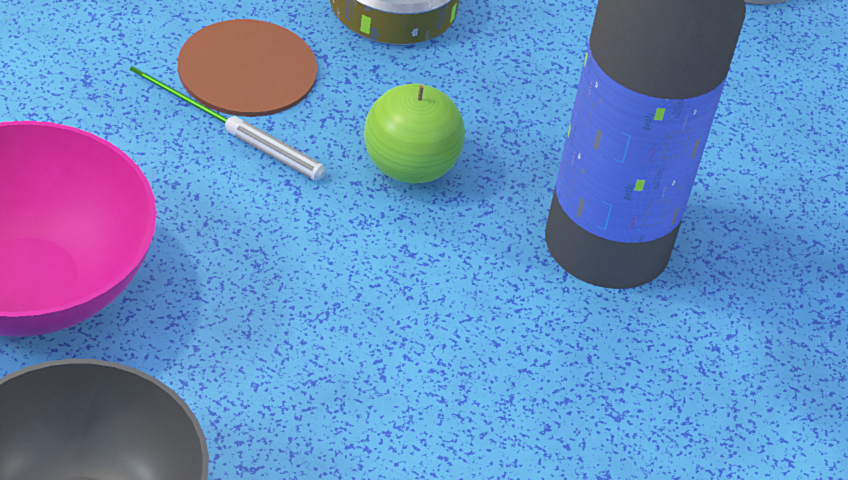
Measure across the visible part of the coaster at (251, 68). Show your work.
Actual span: about 8.7 cm
Edge pixels: (178, 68), (316, 68)
Apparent span = 316 - 178 = 138 px
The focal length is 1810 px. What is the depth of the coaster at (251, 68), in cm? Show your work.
Depth = focal length * actual span / apparent span = 1810 * 8.7 / 138 = 114.1 cm
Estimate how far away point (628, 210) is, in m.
1.003
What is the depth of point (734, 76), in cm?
119.2
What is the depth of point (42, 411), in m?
0.917
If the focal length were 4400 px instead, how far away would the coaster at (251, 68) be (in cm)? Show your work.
Depth = focal length * actual span / apparent span = 4400 * 8.7 / 138 = 277.4 cm
